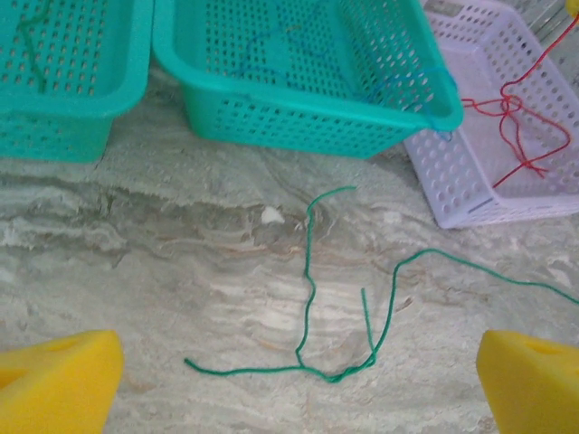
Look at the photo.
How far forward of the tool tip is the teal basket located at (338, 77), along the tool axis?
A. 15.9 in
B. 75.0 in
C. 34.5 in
A.
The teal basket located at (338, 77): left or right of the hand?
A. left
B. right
B.
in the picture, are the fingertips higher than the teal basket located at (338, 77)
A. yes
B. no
B.
